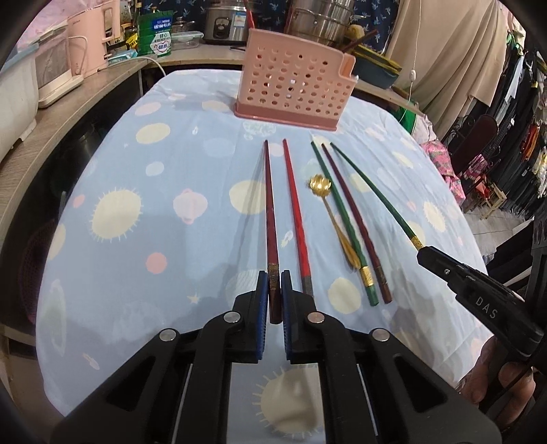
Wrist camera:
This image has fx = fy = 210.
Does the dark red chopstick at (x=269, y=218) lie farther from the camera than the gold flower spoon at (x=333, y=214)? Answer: no
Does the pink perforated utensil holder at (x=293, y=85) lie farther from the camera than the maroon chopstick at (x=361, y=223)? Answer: yes
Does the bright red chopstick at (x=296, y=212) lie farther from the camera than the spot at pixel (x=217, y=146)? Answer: no
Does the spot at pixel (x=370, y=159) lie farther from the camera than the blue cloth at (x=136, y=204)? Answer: yes
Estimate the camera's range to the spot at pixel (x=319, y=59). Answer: approx. 23.0 cm
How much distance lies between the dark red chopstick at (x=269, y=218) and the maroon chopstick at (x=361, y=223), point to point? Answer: approx. 11.1 cm
